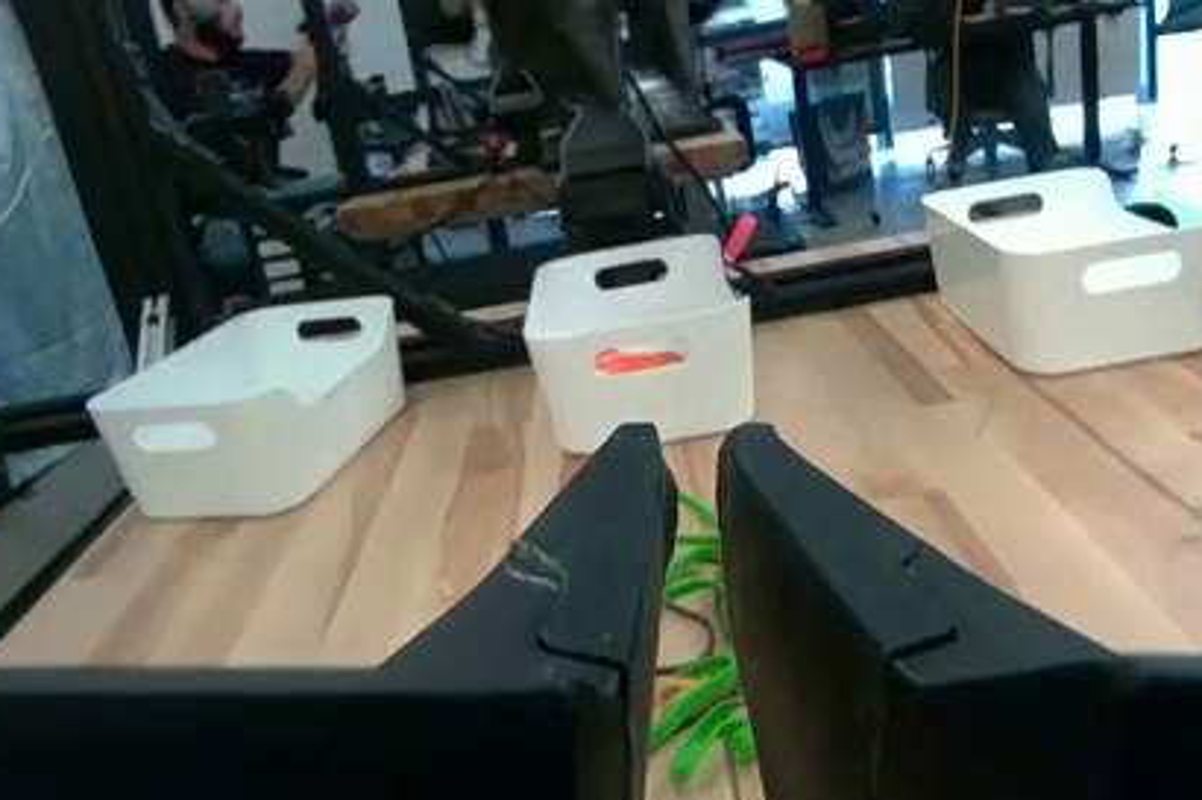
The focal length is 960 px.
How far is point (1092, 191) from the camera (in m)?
0.71
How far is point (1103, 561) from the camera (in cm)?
40.1
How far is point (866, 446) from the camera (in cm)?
53.8
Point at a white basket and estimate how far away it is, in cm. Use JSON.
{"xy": [244, 417], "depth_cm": 56.7}
